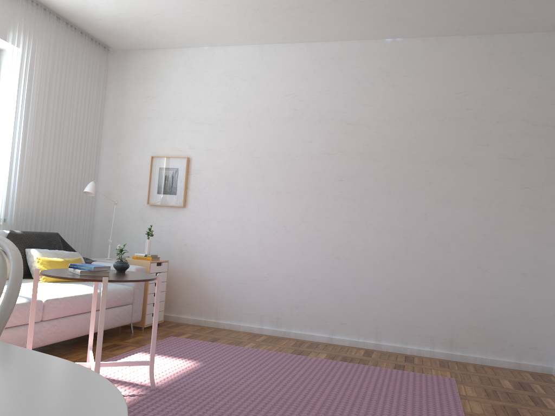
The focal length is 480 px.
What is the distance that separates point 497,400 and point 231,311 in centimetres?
255

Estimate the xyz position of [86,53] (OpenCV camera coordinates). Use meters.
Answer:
(-1.96, -1.67, 4.93)

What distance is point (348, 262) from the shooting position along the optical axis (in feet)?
14.8

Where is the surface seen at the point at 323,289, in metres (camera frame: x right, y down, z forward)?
(0.44, 0.70, 4.57)

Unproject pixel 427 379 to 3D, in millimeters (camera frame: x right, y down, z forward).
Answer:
(1084, 1184, 3475)

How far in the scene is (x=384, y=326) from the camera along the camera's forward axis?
4389 millimetres

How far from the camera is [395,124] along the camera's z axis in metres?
4.48

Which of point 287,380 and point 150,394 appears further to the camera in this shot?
point 287,380

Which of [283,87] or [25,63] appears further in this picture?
[283,87]

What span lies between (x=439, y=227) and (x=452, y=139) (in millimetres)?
804

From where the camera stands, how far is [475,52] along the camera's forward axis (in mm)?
4318

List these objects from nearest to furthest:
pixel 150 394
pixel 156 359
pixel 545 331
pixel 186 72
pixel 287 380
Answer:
1. pixel 150 394
2. pixel 287 380
3. pixel 156 359
4. pixel 545 331
5. pixel 186 72

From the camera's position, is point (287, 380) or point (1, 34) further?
point (1, 34)

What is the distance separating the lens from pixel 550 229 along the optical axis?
4.06 meters

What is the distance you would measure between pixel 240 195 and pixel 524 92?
9.04 feet

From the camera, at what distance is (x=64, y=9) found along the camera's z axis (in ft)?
14.6

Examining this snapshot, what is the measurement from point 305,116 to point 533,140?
2.04 meters

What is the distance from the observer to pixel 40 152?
4461mm

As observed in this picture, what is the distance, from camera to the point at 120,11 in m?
4.40

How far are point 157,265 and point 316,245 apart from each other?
62.9 inches

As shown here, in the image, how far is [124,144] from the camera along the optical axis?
5.30 meters

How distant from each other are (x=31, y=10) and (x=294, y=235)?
312 centimetres

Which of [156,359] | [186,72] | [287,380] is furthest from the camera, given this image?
[186,72]
